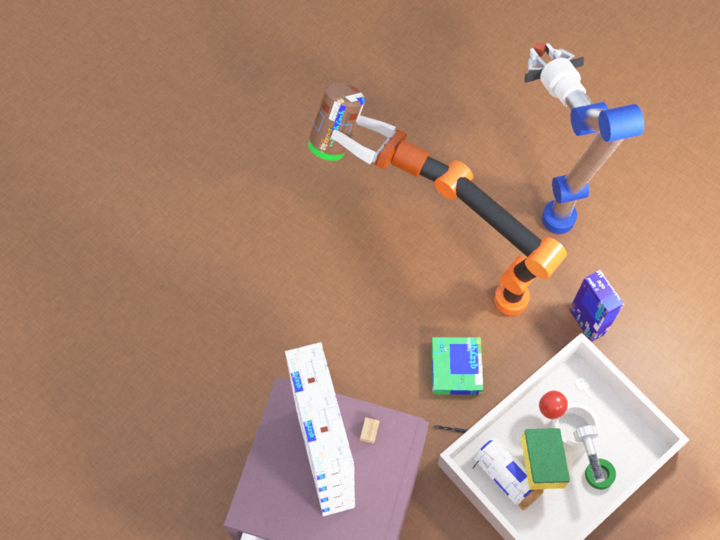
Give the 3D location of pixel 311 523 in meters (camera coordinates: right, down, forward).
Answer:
(-0.081, 0.427, 1.710)

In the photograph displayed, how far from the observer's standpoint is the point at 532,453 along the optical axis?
6.531 feet

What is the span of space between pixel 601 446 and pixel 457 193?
602mm

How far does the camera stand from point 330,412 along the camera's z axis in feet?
4.85

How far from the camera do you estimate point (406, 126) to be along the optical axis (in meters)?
2.42

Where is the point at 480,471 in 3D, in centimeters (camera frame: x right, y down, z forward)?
(24.6, 41.1, 207.3)

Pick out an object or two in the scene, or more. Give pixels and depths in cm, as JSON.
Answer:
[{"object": "box", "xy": [595, 306], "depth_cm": 208.3}, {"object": "bolt", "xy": [590, 451], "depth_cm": 200.7}]

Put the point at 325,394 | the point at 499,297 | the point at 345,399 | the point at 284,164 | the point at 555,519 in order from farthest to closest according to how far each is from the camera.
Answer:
the point at 284,164 > the point at 499,297 > the point at 555,519 > the point at 345,399 > the point at 325,394

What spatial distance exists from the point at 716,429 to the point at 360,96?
1.01 metres

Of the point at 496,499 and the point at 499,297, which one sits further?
the point at 499,297

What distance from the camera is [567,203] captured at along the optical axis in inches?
86.73

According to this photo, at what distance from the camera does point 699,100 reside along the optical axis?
2457mm

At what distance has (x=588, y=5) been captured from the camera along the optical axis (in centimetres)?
257.9

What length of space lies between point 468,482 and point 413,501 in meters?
0.13

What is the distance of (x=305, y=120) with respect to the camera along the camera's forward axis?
2433 mm

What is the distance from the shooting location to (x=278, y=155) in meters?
2.39

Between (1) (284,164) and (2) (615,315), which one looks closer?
(2) (615,315)

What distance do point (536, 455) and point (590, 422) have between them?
0.589 feet
